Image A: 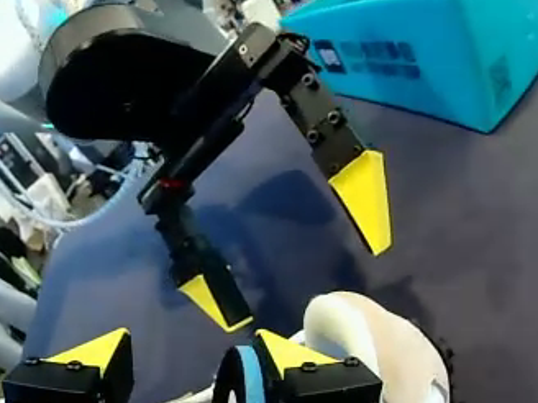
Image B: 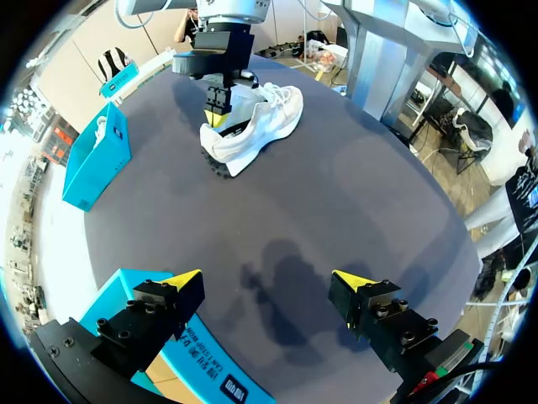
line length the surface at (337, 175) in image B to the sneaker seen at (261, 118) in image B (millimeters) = 192
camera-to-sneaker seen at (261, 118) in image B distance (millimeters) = 310
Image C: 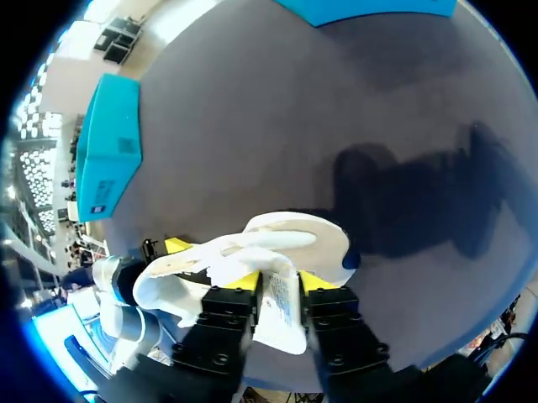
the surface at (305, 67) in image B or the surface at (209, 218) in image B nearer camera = surface at (209, 218) in image B
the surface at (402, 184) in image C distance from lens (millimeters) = 156
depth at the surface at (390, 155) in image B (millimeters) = 351
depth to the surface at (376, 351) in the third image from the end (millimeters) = 88
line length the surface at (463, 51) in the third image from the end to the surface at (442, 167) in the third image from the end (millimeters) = 109
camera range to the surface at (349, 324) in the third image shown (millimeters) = 62
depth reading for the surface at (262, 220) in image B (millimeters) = 334
